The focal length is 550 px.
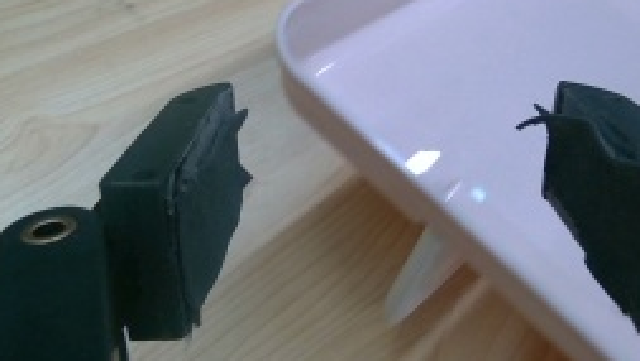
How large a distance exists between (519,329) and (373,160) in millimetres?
140

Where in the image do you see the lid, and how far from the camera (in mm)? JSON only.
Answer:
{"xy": [540, 23], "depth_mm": 221}

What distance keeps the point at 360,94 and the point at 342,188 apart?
0.078m

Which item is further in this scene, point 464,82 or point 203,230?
point 464,82

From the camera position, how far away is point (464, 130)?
18.7 cm

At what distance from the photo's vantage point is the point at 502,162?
0.183 meters

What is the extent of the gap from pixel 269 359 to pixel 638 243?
164mm

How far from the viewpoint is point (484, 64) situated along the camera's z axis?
20.4 centimetres

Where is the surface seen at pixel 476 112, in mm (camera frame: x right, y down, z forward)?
(56, -24, 192)

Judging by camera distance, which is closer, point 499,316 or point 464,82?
point 464,82

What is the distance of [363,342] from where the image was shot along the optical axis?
0.228 m

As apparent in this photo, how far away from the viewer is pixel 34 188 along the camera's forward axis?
8.75 inches

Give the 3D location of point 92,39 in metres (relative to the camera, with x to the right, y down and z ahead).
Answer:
(-0.106, -0.067, 0.259)

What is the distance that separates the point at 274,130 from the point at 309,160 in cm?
2.2

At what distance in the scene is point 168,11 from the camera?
0.277m

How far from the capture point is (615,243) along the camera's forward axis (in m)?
0.083

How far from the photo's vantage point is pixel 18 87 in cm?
23.9

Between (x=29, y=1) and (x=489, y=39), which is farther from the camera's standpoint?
(x=29, y=1)
